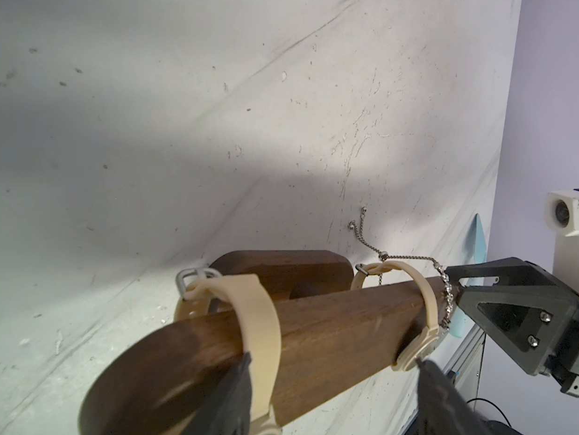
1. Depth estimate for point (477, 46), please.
38.3 centimeters
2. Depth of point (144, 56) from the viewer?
14.9 centimeters
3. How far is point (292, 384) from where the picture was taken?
12.7 centimeters
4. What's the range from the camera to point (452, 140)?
38.8 centimeters
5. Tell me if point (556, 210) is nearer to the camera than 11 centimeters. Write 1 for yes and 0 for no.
0
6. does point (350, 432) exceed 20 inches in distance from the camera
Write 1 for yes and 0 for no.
0
